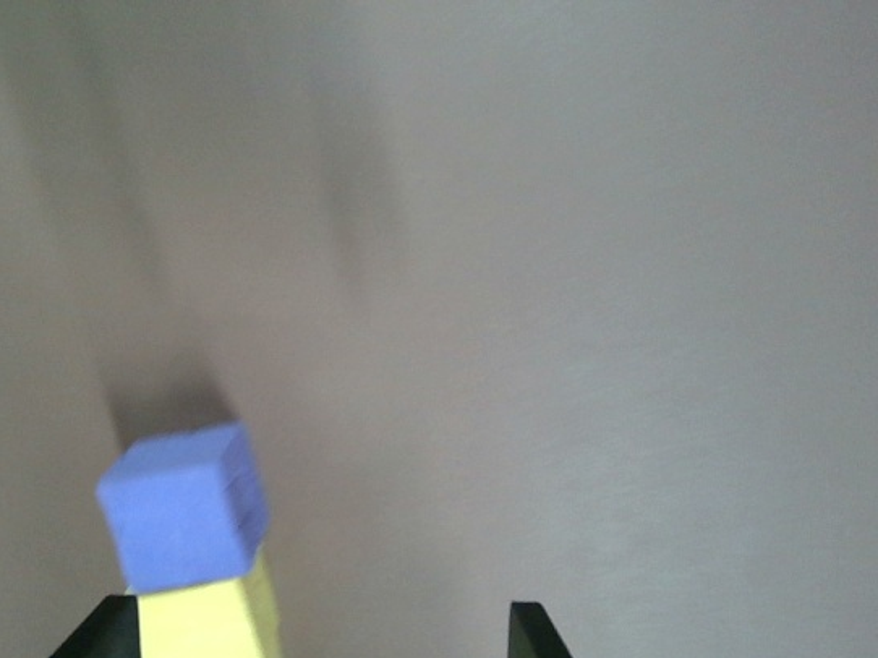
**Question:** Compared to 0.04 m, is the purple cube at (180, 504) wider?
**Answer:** Yes.

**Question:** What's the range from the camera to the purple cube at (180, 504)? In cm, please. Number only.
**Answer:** 29.0

